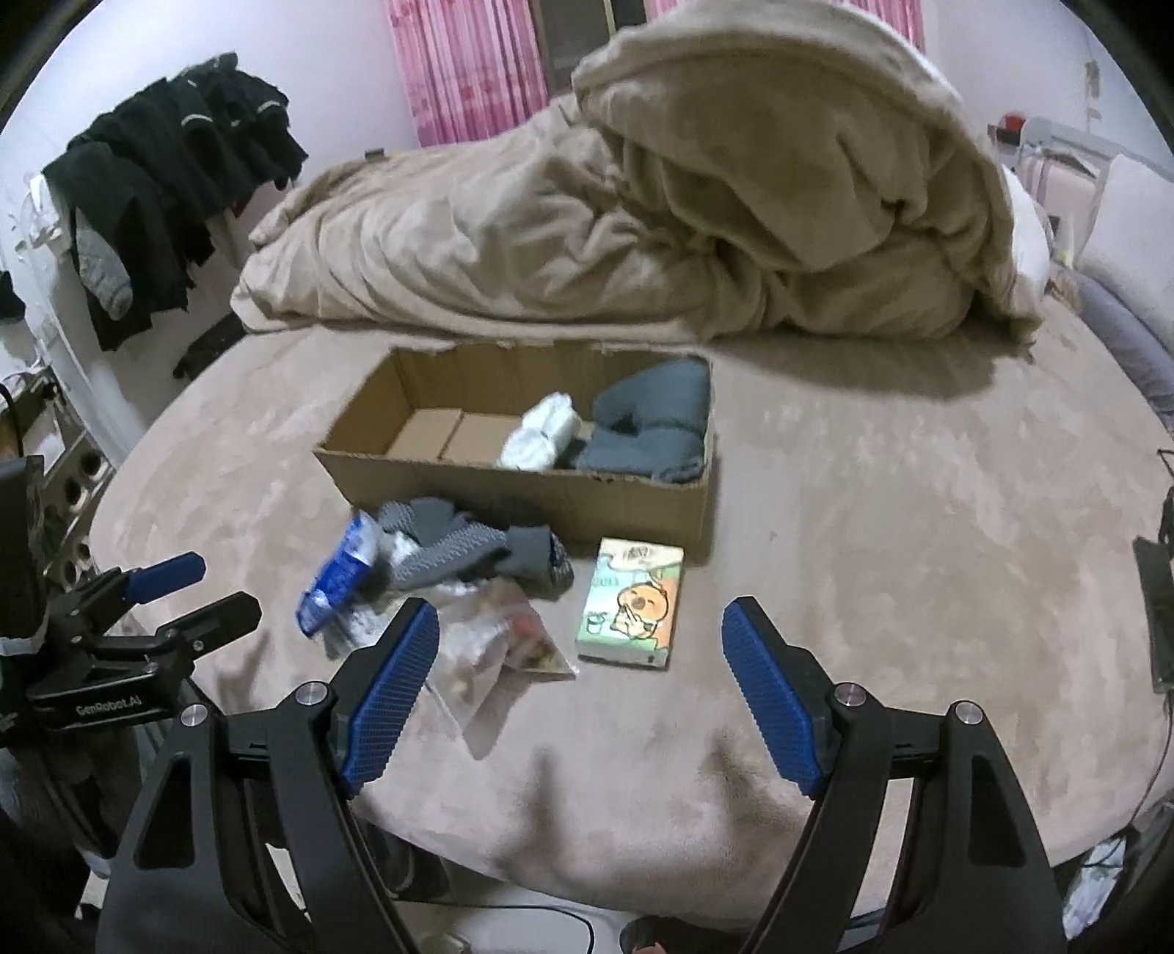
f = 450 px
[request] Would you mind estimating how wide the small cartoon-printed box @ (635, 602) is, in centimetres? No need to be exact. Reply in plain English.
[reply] 5 cm, roughly.
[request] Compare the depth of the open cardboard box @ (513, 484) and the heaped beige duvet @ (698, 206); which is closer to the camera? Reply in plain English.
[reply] That's the open cardboard box.
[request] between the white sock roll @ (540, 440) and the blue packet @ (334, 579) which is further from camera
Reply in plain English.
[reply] The white sock roll, it's more distant.
